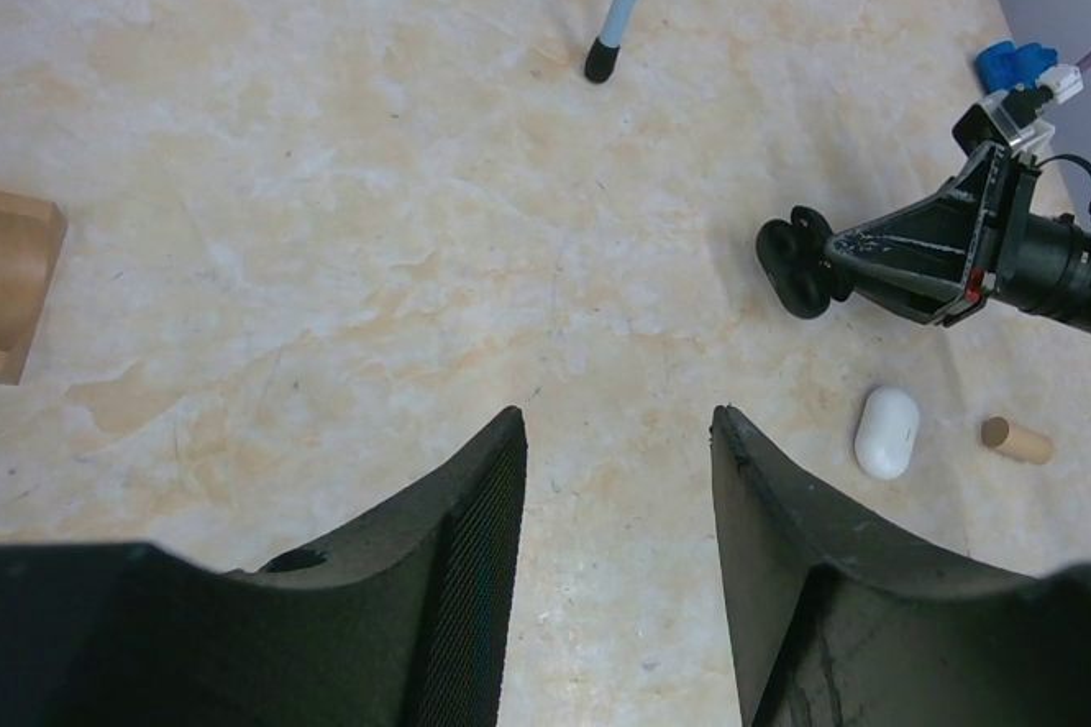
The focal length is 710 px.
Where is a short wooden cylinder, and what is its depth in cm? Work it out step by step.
Location: (1014, 440)
Opposite edges: (981, 426), (1053, 459)
Span in the image = sqrt((1053 - 981)**2 + (459 - 426)**2) = 79 px
Real span ~ 6.0 cm
Depth = focal length * real span / span in the image = 710 * 6.0 / 79 = 53.9 cm
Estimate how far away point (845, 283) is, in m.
0.44
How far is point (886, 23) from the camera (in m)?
0.65
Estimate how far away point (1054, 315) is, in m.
0.43
